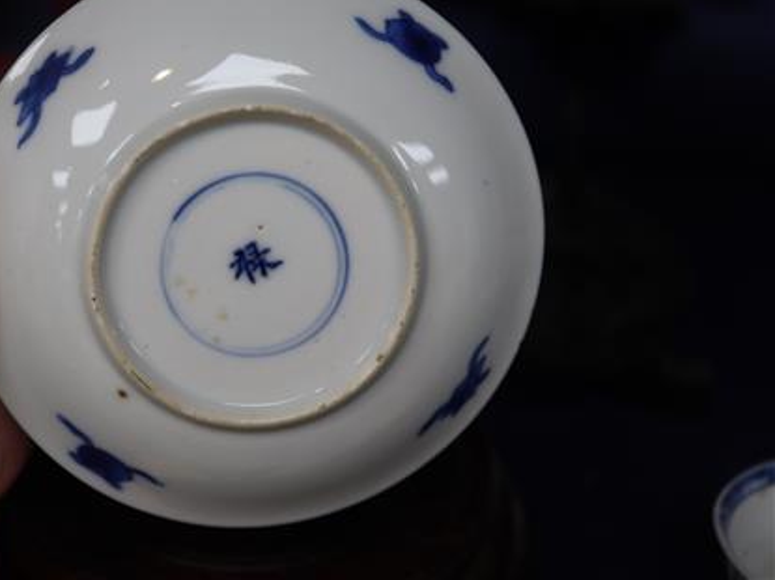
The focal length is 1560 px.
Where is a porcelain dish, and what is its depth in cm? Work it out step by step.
Pixel: (249, 235)
Edges: (47, 448), (450, 28)
Span in pixels = √((450 − 47)² + (448 − 28)²) = 582 px
Physical span ≈ 11.1 cm
Depth = focal length × physical span / span in pixels = 1560 × 11.1 / 582 = 29.8 cm
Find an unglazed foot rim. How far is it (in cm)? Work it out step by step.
Pixel: (204, 125)
Edges: (92, 316), (409, 211)
Span in pixels = √((409 − 92)² + (316 − 211)²) = 334 px
Physical span ≈ 6.2 cm
Depth = focal length × physical span / span in pixels = 1560 × 6.2 / 334 = 29.0 cm
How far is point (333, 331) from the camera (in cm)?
29.4
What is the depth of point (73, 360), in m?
0.300
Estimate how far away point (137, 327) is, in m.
0.294
